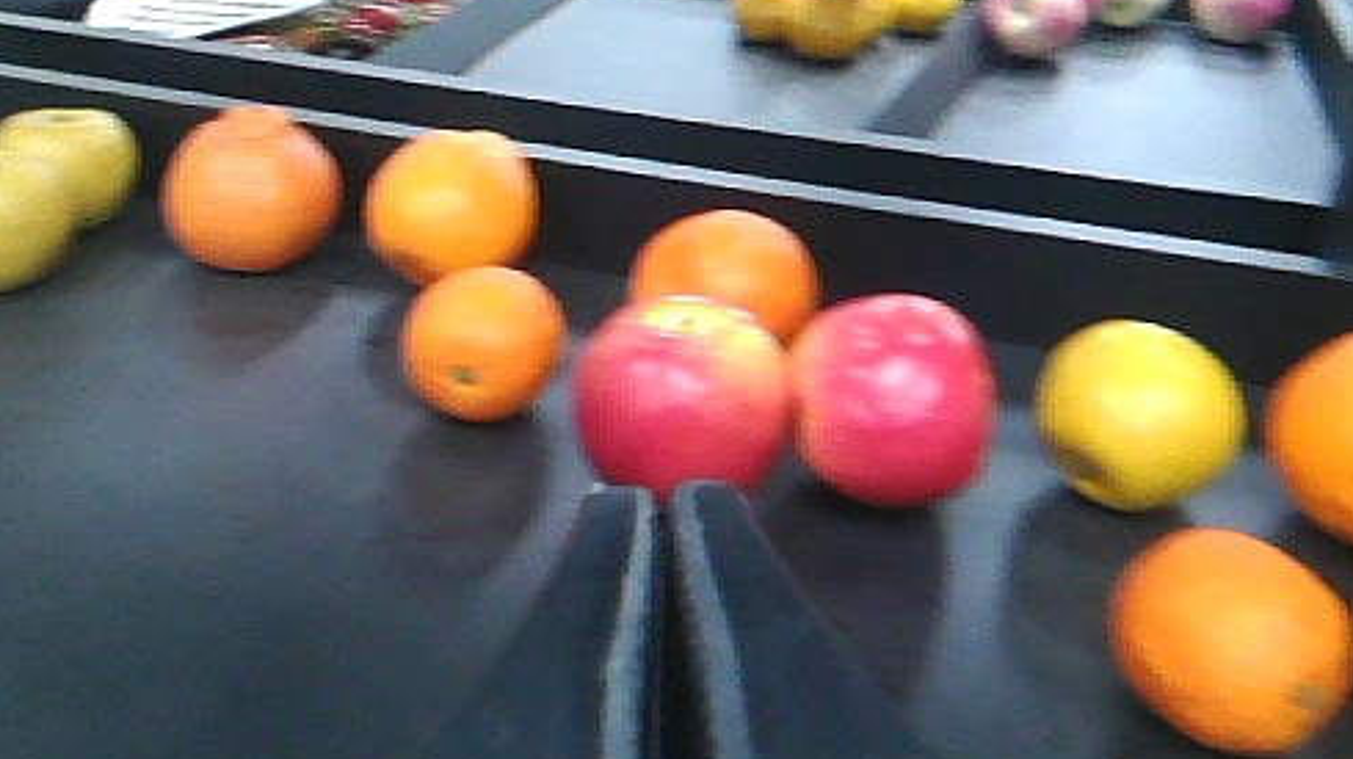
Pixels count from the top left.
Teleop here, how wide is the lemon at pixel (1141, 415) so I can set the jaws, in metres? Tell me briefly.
Maybe 0.081 meters.
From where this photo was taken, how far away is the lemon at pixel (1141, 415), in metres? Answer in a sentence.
It's about 0.580 meters away.
